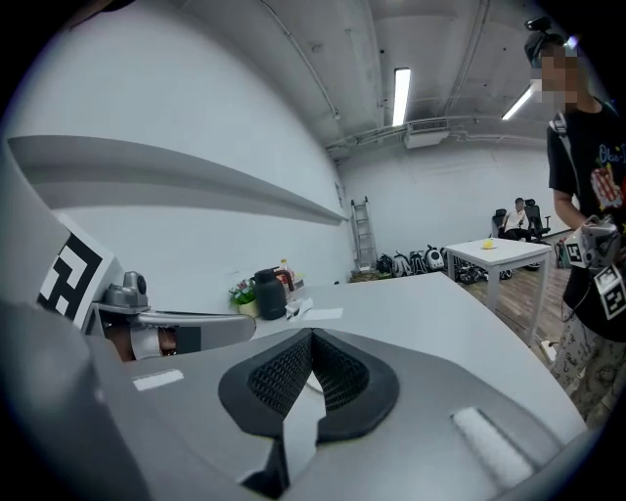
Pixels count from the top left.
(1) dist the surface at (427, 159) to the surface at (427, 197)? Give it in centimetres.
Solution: 90
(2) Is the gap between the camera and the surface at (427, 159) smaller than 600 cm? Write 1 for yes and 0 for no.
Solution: 1
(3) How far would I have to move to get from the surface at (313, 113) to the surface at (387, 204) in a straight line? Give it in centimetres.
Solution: 228
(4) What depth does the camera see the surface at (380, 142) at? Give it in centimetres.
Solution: 274
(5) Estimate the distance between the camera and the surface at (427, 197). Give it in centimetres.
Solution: 259
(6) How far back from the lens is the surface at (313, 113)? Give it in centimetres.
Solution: 184
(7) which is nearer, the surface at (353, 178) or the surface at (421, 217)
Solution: surface at (421, 217)
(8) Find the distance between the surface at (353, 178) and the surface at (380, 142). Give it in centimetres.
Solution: 105
